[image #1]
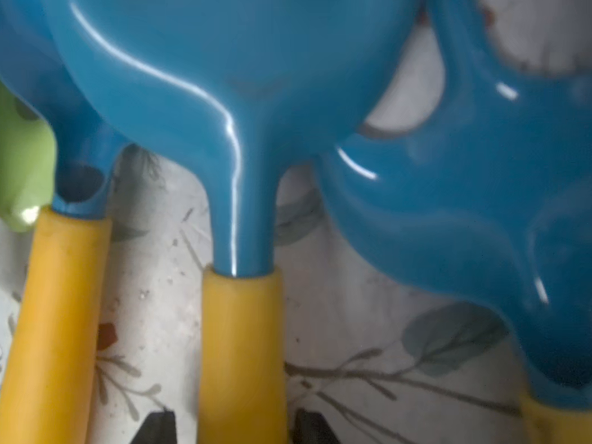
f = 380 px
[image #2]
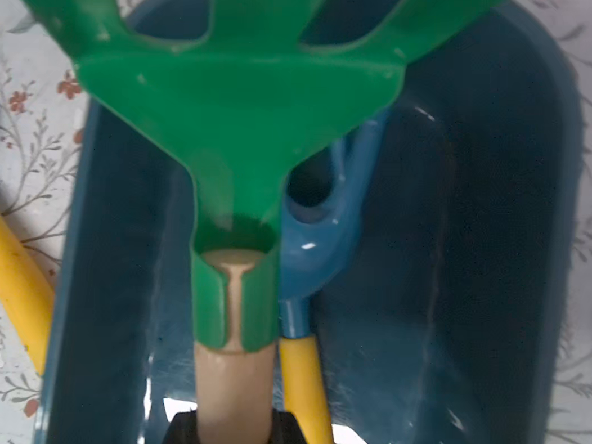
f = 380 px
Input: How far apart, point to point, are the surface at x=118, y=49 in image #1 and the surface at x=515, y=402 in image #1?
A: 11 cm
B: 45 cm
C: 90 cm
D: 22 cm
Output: A
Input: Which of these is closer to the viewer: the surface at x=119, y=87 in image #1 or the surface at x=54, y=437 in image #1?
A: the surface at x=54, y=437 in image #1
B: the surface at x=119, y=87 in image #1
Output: B
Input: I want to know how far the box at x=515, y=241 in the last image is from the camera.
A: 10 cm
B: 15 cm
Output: B
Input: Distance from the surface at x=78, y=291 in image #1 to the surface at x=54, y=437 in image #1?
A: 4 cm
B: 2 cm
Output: A
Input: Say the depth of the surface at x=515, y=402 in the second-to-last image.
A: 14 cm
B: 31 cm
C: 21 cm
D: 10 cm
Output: D
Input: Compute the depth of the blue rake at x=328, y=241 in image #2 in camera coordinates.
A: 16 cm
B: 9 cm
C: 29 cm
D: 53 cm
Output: A
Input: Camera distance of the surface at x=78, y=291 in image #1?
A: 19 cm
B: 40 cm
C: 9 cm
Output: C
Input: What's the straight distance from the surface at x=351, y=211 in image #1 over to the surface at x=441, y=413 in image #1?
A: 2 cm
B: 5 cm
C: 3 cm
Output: B
